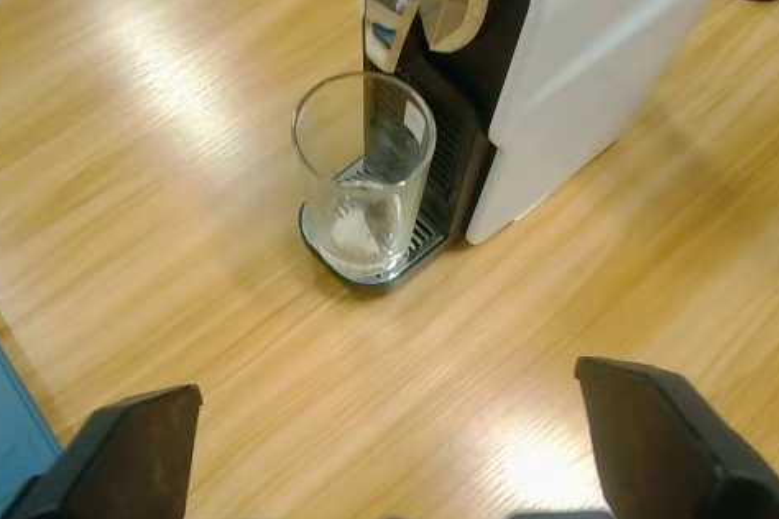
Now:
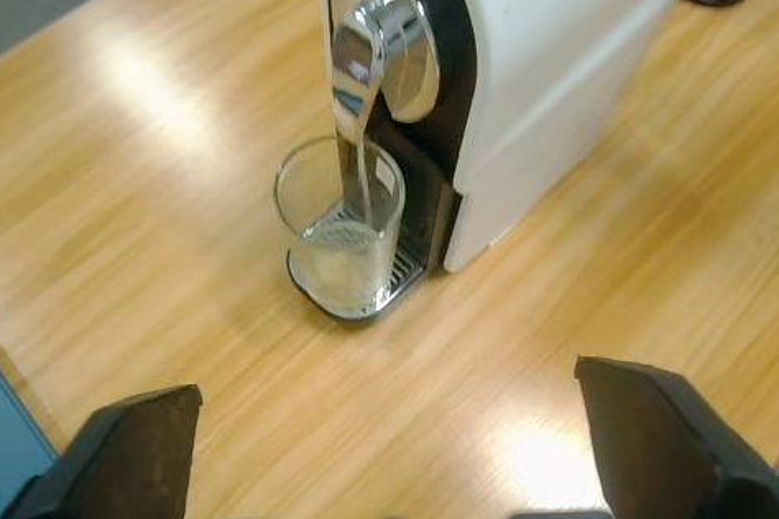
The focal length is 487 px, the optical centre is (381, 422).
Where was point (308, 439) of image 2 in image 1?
[309, 411]
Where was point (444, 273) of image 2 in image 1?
[466, 245]
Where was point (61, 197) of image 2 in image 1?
[62, 138]
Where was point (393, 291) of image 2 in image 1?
[411, 259]
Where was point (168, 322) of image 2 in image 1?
[167, 277]
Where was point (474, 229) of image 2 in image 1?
[503, 194]
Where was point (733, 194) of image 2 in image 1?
[769, 189]
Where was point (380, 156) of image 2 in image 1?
[411, 99]
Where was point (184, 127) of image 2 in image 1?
[199, 74]
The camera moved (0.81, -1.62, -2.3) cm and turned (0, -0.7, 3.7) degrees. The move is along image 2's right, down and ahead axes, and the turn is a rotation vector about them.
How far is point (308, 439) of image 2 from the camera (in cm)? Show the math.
Match in image 1: (309, 411)
Lens distortion: small
With the camera's turn undone = (309, 411) rotated by (0, 0.7, -3.7) degrees = (315, 415)
Disparity in y = 415 - 439 = -24 px
Pixels from centre = 415 - 422 = -7 px
Depth = (focal length * move down - pixels from centre * move ahead) / disparity = (487 * (-1.62) - (-7) * (-2.3)) / (-24) = (-788.94 - 16.1) / (-24) = -805.04 / (-24) = 33.5 cm
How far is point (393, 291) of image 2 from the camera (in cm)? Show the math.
Match in image 1: (411, 259)
Lens distortion: small
With the camera's turn undone = (411, 259) rotated by (0, 0.7, -3.7) degrees = (406, 257)
Disparity in y = 257 - 291 = -34 px
Pixels from centre = 257 - 422 = -165 px
Depth = (focal length * move down - pixels from centre * move ahead) / disparity = (487 * (-1.62) - (-165) * (-2.3)) / (-34) = (-788.94 - 379.5) / (-34) = -1168.44 / (-34) = 34.4 cm
